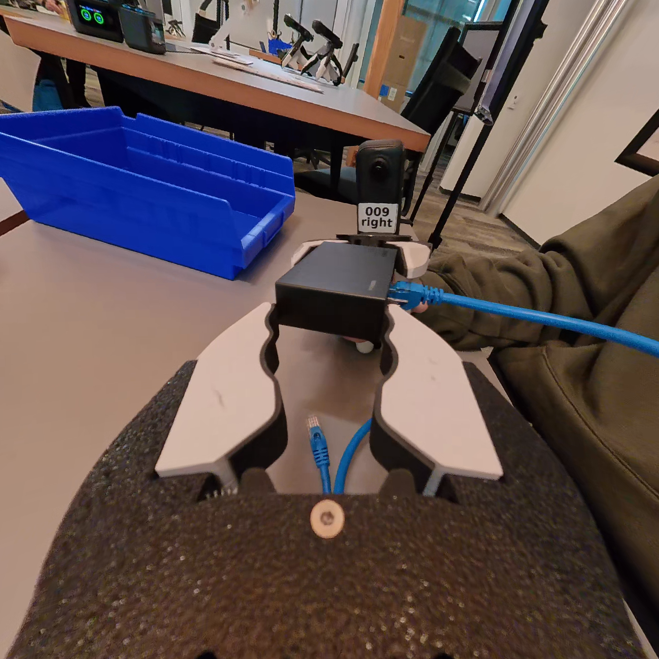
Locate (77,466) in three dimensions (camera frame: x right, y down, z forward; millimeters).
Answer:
(-163, 89, 179)

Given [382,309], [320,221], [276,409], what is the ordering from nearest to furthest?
[276,409]
[382,309]
[320,221]

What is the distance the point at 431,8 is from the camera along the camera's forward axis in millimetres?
4674

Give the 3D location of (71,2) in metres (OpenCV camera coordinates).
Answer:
(-0.441, -0.560, 0.473)

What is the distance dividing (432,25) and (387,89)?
159.2 centimetres

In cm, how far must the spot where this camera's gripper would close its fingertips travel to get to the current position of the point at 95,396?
20.2

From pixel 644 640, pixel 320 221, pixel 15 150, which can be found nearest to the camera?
pixel 644 640

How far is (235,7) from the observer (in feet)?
2.657

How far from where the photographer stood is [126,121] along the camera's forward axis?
426mm

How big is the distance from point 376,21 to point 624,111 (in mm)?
4458

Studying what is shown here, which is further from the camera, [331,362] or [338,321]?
[331,362]

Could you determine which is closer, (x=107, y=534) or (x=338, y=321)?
(x=107, y=534)

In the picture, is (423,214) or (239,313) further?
(423,214)

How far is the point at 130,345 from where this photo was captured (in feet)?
0.825

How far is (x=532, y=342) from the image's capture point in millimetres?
375

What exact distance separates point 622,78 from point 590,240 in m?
3.576

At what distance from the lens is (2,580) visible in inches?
5.49

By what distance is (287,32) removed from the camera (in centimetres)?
433.2

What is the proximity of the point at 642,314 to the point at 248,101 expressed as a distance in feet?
2.206

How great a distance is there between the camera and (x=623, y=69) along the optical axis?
237.0 cm

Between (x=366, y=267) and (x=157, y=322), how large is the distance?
0.760 feet

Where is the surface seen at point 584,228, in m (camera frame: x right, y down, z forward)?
(0.349, -0.138, 0.379)

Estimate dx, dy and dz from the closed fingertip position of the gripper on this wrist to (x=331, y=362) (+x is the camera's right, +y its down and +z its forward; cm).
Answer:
(0.3, 4.5, 14.4)

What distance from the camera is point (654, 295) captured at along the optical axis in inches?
11.41

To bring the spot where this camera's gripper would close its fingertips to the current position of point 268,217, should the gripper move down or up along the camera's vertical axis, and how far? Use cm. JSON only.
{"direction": "up", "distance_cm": 14.2}

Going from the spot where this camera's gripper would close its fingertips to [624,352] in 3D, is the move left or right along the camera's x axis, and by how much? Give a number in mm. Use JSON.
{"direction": "right", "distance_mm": 305}

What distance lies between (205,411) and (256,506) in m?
0.032
